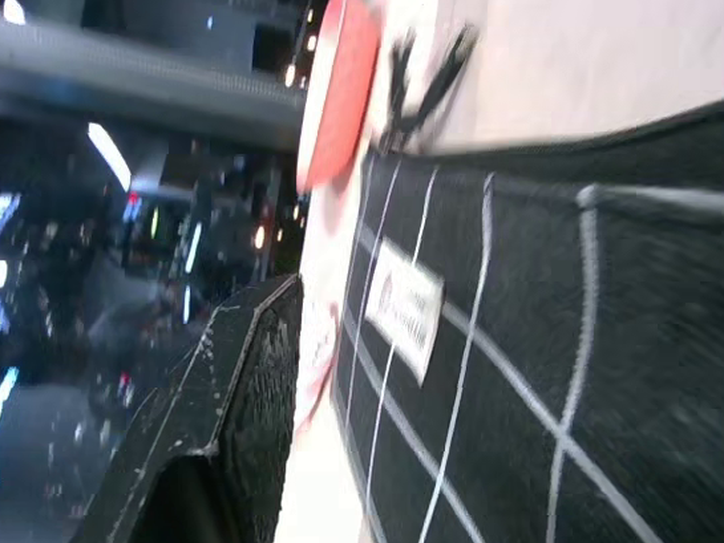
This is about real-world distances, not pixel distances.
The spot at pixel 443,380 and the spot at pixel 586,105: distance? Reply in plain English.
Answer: From the spot at pixel 443,380 to the spot at pixel 586,105 it is 7.8 cm.
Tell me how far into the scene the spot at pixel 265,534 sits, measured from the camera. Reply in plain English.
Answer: The image puts the spot at pixel 265,534 at a depth of 7.7 cm.
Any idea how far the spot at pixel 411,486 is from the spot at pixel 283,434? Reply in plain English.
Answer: The straight-line distance between the spot at pixel 411,486 and the spot at pixel 283,434 is 8.2 cm.
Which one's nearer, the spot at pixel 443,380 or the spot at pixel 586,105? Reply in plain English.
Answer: Between the spot at pixel 443,380 and the spot at pixel 586,105, the one that comes first in depth is the spot at pixel 586,105.
